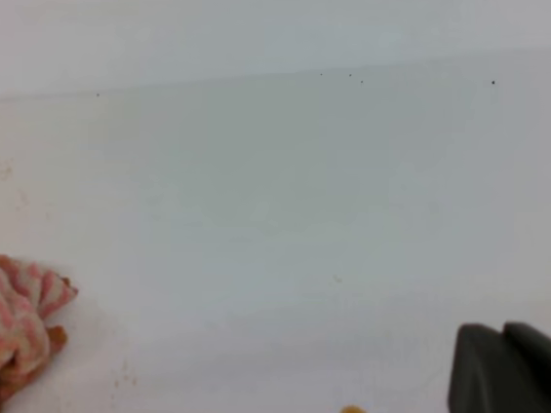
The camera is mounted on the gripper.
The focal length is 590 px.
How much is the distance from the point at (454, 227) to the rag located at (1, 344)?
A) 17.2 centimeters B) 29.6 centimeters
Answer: B
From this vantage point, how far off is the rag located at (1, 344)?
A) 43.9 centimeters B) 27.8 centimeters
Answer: B
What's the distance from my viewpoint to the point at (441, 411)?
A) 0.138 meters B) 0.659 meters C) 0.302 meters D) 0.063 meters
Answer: C
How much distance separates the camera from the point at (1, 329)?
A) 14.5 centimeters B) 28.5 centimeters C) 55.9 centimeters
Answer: B
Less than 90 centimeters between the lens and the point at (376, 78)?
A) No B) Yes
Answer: B
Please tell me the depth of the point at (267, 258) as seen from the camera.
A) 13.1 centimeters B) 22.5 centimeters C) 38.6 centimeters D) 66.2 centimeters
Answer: C
